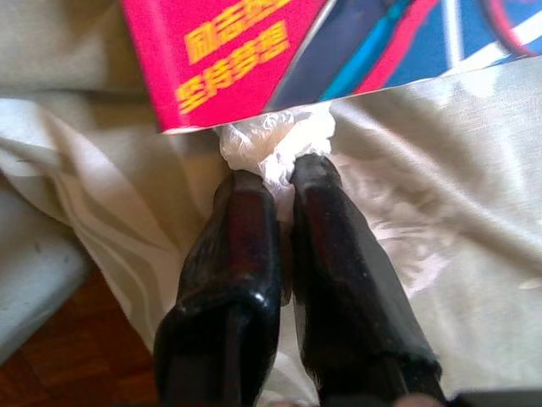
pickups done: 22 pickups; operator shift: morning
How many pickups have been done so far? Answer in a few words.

22 pickups

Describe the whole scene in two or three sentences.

Two glossy black gripper fingers reach over a wrinkled beige cloth, with a crumpled, whitish piece of thin material at their tips. Above it lies a colourful printed item in red and blue with yellow Chinese characters. A patch of reddish-brown floor and part of a pale grey object show at the left.

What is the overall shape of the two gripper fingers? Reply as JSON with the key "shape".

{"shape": "long and tapered"}

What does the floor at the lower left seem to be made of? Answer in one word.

Wood

So how far away from us is pixel x=334, y=166 in this picture? I need it in millimetres. No need to be exact. Use a full sentence.

The photo places pixel x=334, y=166 at a depth of 97 mm.

